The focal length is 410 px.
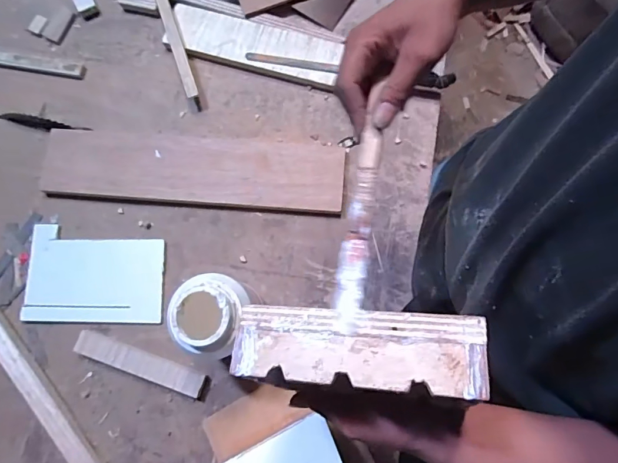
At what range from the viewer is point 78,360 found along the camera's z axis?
1.922 ft

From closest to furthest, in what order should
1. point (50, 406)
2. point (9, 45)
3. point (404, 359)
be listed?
point (404, 359) < point (50, 406) < point (9, 45)

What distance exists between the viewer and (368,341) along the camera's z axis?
0.261 m

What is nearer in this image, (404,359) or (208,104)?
(404,359)

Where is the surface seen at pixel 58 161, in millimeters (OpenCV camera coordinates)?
(-391, -110, 640)

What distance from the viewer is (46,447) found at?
569 mm

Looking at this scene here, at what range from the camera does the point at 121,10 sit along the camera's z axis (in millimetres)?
704

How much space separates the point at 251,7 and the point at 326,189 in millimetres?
333

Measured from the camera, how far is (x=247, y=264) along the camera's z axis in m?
0.606

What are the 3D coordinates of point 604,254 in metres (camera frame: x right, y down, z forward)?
(0.161, 0.013, 0.223)

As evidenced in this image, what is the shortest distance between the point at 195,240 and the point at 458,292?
40.3 centimetres

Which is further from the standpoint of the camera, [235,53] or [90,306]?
[235,53]

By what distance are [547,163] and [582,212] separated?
4.9cm

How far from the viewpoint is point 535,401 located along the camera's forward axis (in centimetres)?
36.0

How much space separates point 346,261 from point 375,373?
0.075 m

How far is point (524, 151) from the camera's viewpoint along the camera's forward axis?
0.985 ft

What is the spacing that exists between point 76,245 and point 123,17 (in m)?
0.398

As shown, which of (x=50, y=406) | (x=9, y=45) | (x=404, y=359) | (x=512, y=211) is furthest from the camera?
(x=9, y=45)

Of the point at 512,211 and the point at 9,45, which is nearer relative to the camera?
the point at 512,211

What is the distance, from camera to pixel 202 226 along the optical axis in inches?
24.69

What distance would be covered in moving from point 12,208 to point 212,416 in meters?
0.445

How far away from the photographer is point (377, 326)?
0.265 m

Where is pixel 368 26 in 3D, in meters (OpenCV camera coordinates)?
(0.046, -0.157, 0.313)
